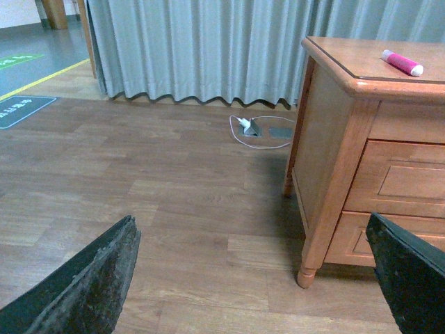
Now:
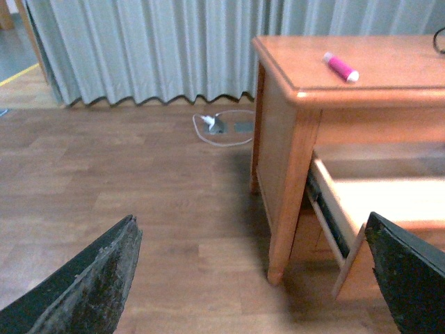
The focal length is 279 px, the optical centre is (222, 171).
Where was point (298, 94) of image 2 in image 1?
[359, 83]
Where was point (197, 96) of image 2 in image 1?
[234, 99]
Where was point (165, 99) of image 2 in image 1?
[203, 99]
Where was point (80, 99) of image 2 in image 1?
[123, 93]
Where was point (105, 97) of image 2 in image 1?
[146, 93]
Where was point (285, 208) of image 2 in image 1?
[327, 203]
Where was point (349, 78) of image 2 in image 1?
[413, 71]
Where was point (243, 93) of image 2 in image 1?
[280, 100]
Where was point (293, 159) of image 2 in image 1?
[343, 151]
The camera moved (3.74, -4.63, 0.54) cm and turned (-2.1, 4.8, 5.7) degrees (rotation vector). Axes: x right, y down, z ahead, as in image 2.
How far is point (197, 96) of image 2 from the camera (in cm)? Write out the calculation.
In image 1: (234, 99)
Lens distortion: small
With the camera's turn undone = (234, 99) rotated by (2.1, -4.8, -5.7) degrees = (203, 88)
Parallax in y = 88 - 96 = -8 px, too small to triangulate
Depth ≈ 174.0 cm
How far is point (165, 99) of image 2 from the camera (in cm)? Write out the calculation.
In image 1: (203, 99)
Lens distortion: small
With the camera's turn undone = (203, 99) rotated by (2.1, -4.8, -5.7) degrees = (171, 91)
Parallax in y = 91 - 99 = -8 px, too small to triangulate
Depth ≈ 166.3 cm
